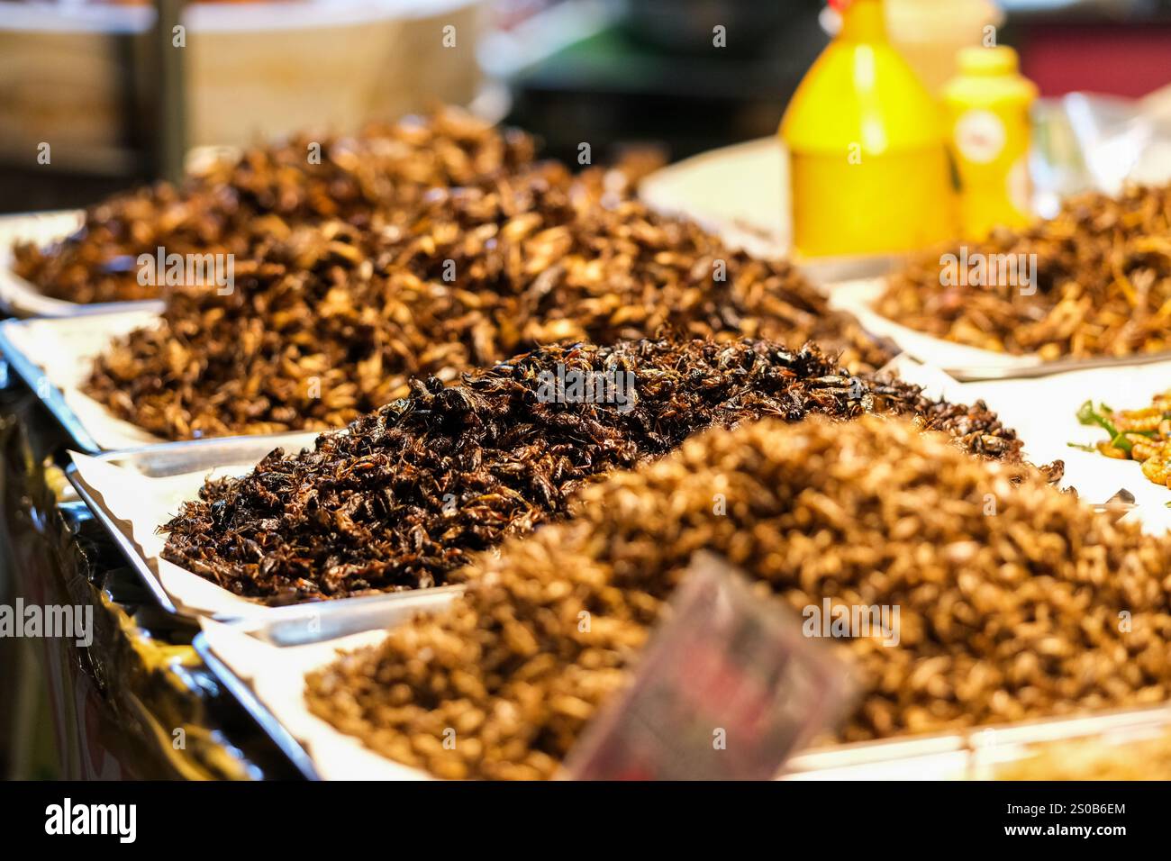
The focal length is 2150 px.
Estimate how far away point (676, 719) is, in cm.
87.4
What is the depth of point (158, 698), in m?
1.023
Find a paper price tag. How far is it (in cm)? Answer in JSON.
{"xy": [717, 689], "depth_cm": 87.0}
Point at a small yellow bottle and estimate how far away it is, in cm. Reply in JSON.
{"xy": [991, 139], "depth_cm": 164.9}
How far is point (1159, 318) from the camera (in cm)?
143.0
